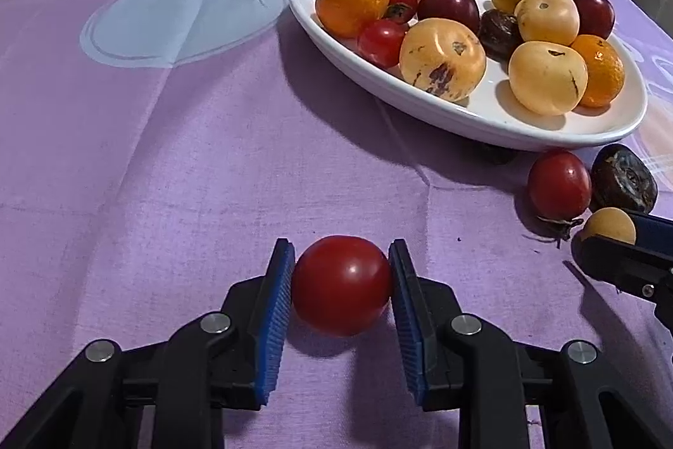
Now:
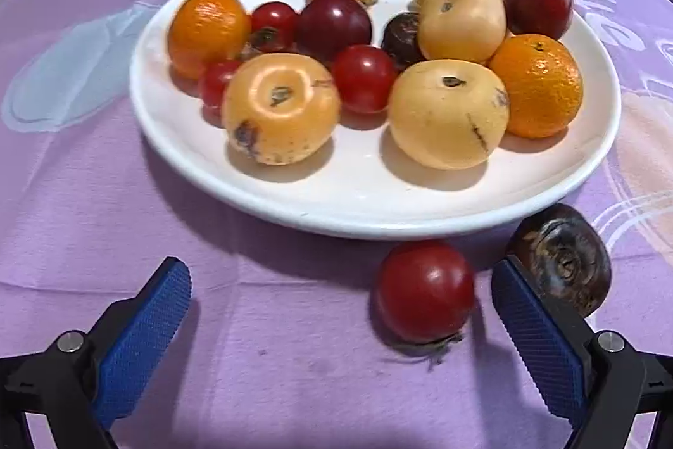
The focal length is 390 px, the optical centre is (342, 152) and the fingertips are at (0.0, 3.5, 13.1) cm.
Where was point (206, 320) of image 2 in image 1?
[407, 218]
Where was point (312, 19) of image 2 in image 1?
[440, 1]
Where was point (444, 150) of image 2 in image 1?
[552, 95]
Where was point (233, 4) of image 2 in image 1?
out of view
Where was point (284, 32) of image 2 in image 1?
[414, 9]
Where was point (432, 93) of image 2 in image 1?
[545, 57]
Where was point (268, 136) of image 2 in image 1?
[460, 76]
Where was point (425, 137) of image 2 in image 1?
[539, 86]
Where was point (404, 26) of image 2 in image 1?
[499, 18]
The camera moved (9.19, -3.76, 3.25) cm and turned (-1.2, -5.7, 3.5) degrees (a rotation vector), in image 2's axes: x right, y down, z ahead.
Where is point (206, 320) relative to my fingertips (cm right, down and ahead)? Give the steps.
Match in image 1: (407, 218)
Lens distortion: large, but it mostly cancels out here
Corrected for the turn = (407, 218) rotated by (1.2, 5.7, -3.5) degrees = (451, 206)
Disparity in x = 451 - 206 = 245 px
Pixels from centre = 451 - 342 = 109 px
Depth = (focal length · move right - pixels from centre · move ahead) / disparity = (390 · 9.19 - 109 · 3.25) / 245 = (3584.1 - 354.25) / 245 = 3229.85 / 245 = 13.2 cm
Right of the camera ≈ -5.2 cm
Down from the camera ≈ 6.4 cm
From the fingertips = (right, down, depth) - fingertips = (-5.2, 6.4, 13.2) - (0.0, 3.5, 13.1) = (-5.2, 2.9, 0.1) cm
Would the fingertips close on that exact spot? no
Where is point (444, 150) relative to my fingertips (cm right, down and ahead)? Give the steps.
Match in image 1: (552, 95)
Lens distortion: too large to triangulate
Depth ≈ 13.9 cm
Right of the camera = (x - centre x) · depth / focal length = (444 - 342) · 13.9 / 390 = 3.6 cm
Down from the camera = (y - centre y) · depth / focal length = (150 - 152) · 13.9 / 390 = -0.1 cm
From the fingertips = (right, down, depth) - fingertips = (3.6, -0.1, 13.9) - (0.0, 3.5, 13.1) = (3.6, -3.6, 0.8) cm
Would the fingertips close on that exact spot? no
